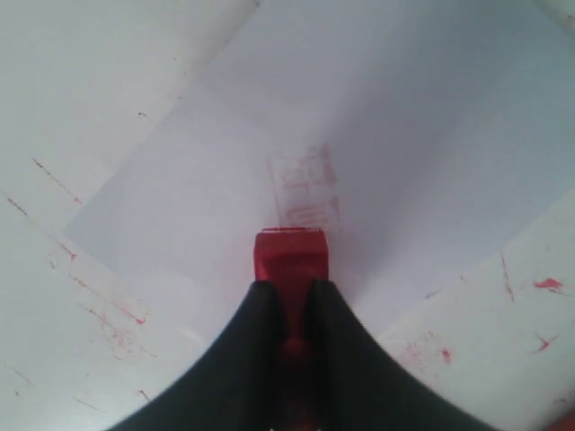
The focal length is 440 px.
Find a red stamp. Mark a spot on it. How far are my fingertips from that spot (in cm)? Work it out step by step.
Where the fingertips would meet: pixel (291, 313), depth ≈ 12.0 cm
Red stamp: pixel (304, 179), depth ≈ 15.6 cm
Forward = object depth − fingertip depth = 15.6 − 12.0 = 3.6 cm
Right of the fingertips ≈ 0.5 cm
Down from the fingertips ≈ -3.8 cm
Total distance = √(forward² + right² + down²) = √(3.6² + 0.5² + (-3.8)²) = 5.3 cm
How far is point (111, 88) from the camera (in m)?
0.160
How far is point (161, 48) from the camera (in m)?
0.152
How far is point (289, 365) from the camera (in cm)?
10.5
